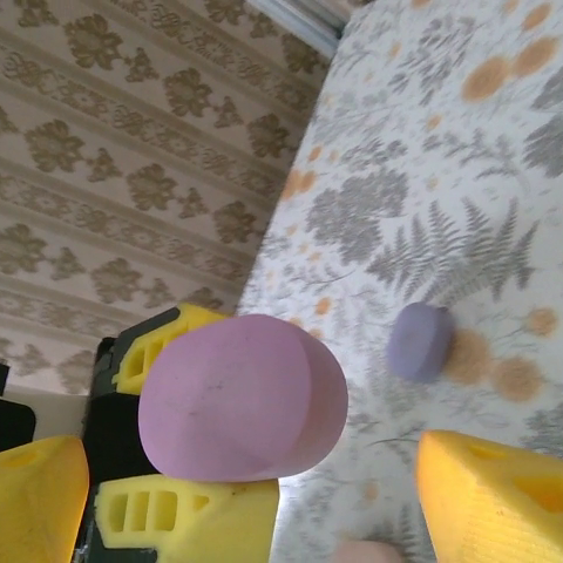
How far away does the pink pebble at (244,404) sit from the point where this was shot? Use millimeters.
107 mm
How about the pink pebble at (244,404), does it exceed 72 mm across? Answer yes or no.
no
